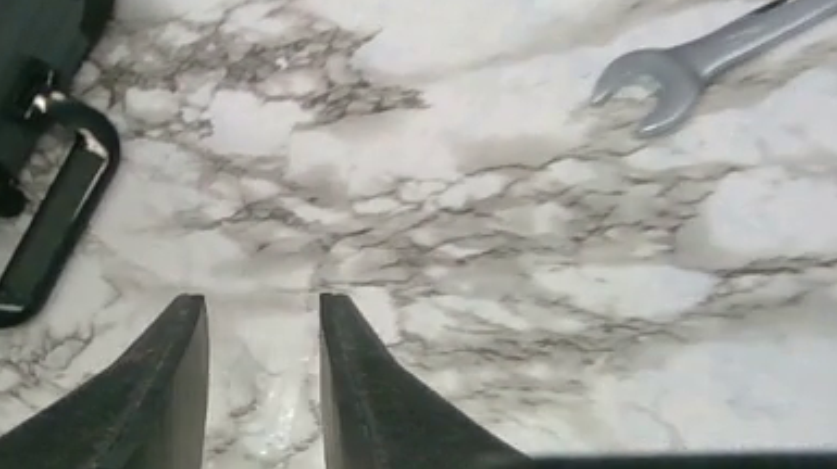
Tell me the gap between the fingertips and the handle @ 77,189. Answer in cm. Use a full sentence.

Right now, the handle @ 77,189 is 34.8cm from the gripper tips.

